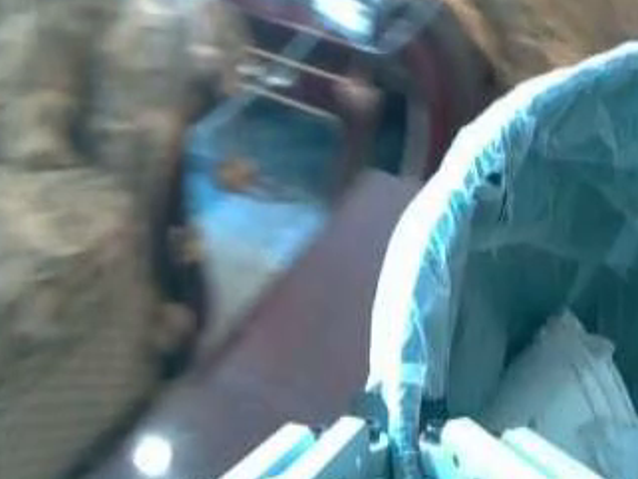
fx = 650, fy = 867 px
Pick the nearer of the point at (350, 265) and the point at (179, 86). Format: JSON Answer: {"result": "point at (350, 265)"}
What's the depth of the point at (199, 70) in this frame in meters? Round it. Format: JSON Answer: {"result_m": 1.3}
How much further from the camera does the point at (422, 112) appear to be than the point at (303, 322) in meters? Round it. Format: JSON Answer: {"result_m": 0.7}
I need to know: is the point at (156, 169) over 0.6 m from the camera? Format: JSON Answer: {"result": true}
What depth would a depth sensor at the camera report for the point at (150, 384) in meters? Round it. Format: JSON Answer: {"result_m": 1.4}
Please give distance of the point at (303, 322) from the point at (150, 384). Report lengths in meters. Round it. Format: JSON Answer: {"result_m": 0.6}
